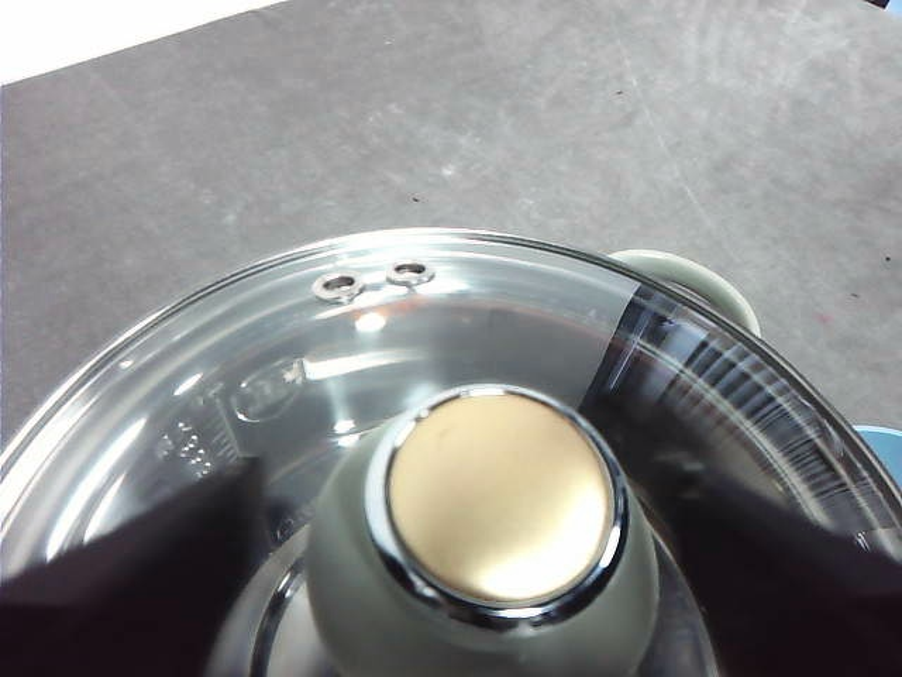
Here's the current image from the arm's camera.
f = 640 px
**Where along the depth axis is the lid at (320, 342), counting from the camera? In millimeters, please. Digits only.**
201

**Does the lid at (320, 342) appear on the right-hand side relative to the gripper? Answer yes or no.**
No.

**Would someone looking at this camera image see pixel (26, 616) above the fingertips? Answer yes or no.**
No.

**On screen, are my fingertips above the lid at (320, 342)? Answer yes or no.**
No.

